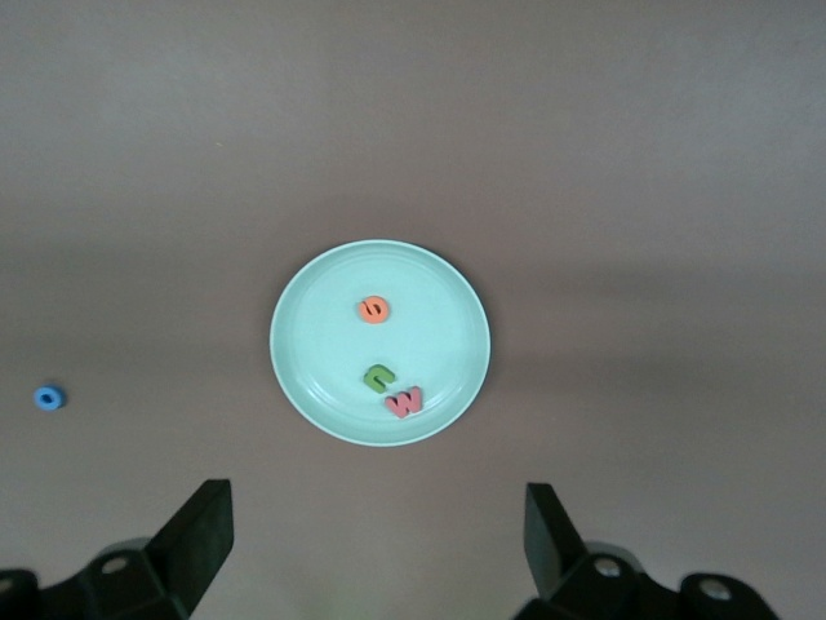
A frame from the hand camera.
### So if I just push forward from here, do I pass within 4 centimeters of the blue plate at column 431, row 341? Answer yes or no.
yes

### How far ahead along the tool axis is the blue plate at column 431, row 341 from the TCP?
30.5 centimeters

